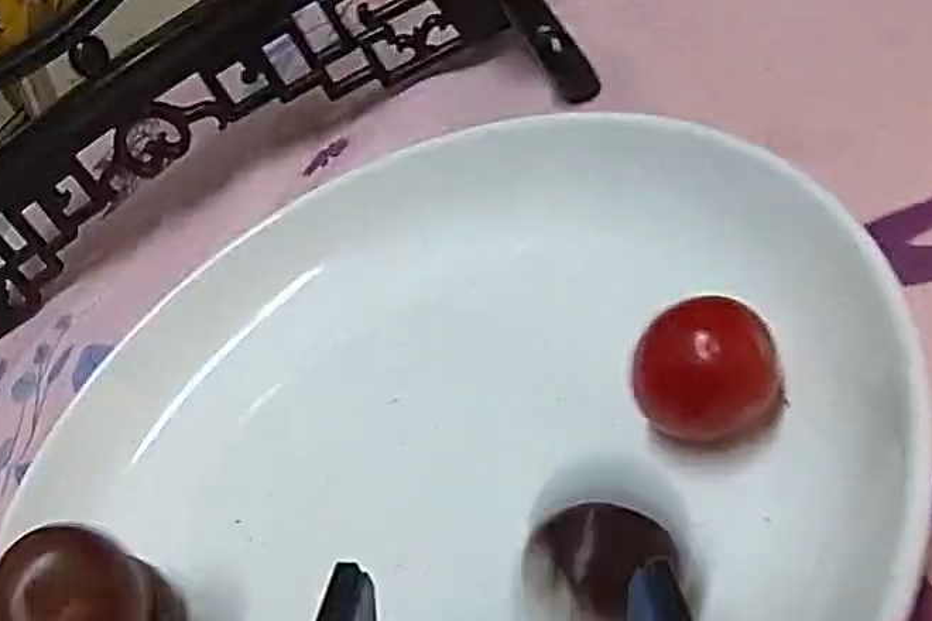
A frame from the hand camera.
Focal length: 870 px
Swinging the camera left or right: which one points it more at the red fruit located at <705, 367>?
right
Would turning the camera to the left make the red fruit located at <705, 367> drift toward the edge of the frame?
yes
